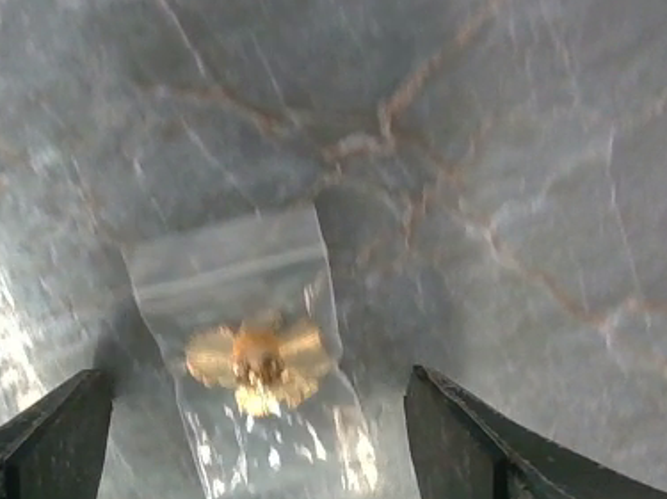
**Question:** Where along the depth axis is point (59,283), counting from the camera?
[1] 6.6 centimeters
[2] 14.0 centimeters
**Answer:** 2

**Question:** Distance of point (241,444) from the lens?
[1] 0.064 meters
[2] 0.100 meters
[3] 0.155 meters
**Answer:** 3

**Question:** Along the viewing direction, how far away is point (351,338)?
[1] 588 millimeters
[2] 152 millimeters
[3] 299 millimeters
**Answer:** 2

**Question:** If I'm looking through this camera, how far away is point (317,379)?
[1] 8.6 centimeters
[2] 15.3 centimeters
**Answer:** 2

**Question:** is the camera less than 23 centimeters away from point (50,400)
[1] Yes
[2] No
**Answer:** 1

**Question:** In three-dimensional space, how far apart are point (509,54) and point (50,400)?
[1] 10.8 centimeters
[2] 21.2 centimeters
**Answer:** 1

